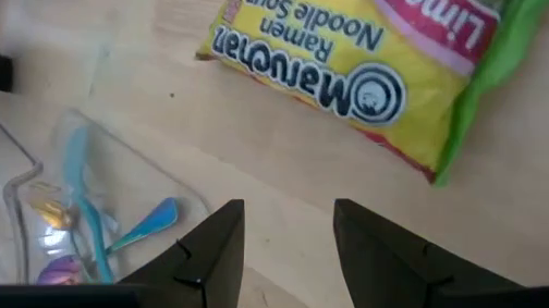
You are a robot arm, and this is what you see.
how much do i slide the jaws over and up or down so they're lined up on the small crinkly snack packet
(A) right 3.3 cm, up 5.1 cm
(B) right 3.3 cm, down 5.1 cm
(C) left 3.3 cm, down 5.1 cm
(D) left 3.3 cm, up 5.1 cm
A
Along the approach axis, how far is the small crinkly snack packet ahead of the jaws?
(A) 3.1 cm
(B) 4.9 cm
A
